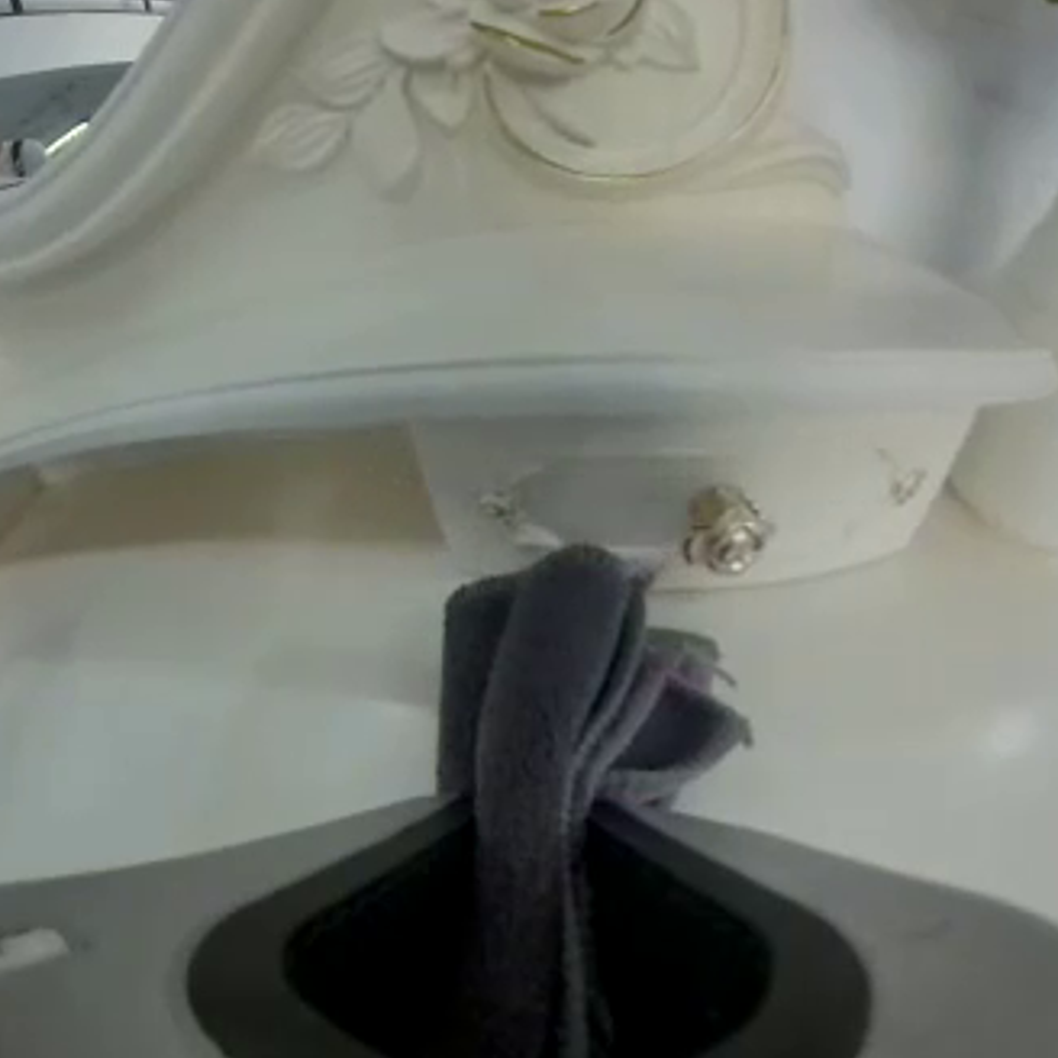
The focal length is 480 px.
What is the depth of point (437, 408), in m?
0.103
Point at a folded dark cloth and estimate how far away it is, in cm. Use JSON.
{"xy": [549, 662], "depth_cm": 10.6}
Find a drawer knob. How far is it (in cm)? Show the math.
Position in the image: (720, 533)
Endpoints: (710, 569), (740, 491)
Size in the image = √((740 − 710)² + (569 − 491)²) = 84 px
Real size ≈ 2.3 cm
Distance = focal length × real size / size in the image = 480 × 2.3 / 84 = 13.1 cm
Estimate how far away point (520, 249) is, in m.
0.185
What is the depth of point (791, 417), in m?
0.110
